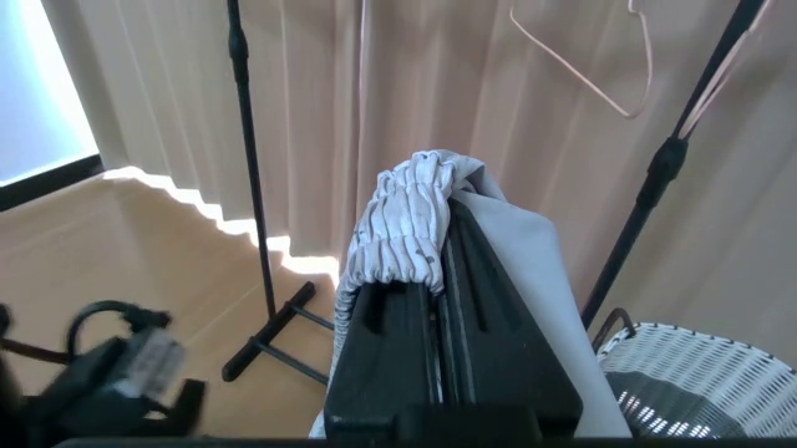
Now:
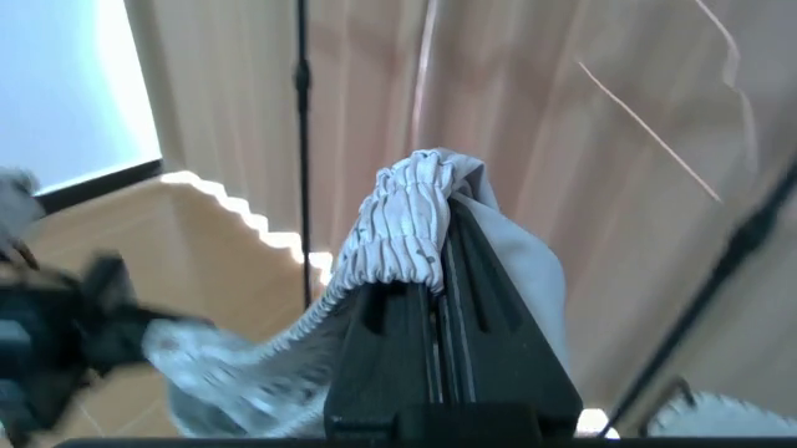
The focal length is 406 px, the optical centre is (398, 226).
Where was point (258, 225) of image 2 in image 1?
[213, 214]
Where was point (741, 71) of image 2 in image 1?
[658, 16]
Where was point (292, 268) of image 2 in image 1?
[251, 252]
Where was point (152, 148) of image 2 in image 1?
[88, 142]
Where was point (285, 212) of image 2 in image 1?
[239, 198]
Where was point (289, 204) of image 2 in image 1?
[242, 190]
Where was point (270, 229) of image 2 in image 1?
[226, 217]
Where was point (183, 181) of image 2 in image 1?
[128, 176]
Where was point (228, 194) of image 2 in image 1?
[178, 186]
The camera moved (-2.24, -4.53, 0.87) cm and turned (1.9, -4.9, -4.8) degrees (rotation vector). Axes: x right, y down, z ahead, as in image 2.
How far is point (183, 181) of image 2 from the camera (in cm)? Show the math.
In image 1: (128, 176)
Lens distortion: small
With the camera's turn undone = (128, 176) rotated by (-1.9, 4.9, 4.8) degrees = (181, 172)
Disparity in y = 172 − 181 = -9 px, too small to triangulate
Estimated depth ≈ 176.4 cm
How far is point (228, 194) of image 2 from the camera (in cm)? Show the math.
In image 1: (178, 186)
Lens distortion: small
With the camera's turn undone = (178, 186) rotated by (-1.9, 4.9, 4.8) degrees = (225, 185)
Disparity in y = 185 − 194 = -9 px, too small to triangulate
Estimated depth ≈ 161.5 cm
